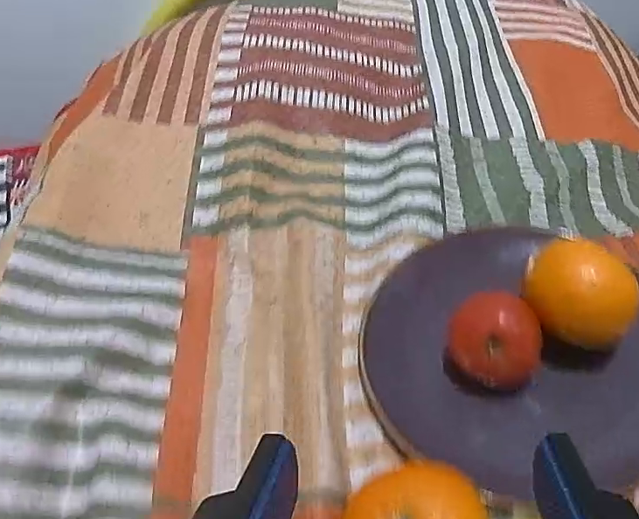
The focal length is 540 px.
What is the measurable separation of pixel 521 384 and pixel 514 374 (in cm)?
2.8

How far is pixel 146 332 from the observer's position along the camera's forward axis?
0.32m

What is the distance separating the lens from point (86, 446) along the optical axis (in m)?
0.26

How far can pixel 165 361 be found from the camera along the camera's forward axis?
0.31 m

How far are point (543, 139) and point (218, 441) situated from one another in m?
0.37

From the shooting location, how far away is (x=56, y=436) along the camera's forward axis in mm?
256

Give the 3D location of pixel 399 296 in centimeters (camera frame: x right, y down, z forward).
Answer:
(4.7, 2.2, 31.4)

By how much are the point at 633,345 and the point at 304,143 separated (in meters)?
0.29

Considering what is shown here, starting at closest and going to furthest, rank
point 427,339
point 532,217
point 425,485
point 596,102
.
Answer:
point 425,485, point 427,339, point 532,217, point 596,102

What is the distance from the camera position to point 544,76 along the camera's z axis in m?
0.50

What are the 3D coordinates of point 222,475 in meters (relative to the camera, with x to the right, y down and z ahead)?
(-0.053, 0.108, 0.257)

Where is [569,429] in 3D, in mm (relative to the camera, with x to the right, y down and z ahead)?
(130, 90, 251)

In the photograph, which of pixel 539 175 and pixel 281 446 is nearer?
pixel 281 446

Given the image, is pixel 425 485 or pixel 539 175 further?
pixel 539 175

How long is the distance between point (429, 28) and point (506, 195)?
9.99 inches

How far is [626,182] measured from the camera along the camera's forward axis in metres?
0.43

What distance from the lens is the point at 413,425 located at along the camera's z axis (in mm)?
255

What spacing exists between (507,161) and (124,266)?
1.019 ft

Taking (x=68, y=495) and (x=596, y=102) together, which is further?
(x=596, y=102)

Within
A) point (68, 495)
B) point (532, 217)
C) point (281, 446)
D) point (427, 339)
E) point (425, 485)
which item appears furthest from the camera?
point (532, 217)

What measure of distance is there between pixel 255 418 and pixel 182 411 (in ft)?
0.14

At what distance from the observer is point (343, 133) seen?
1.444ft

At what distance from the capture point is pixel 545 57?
52.8cm
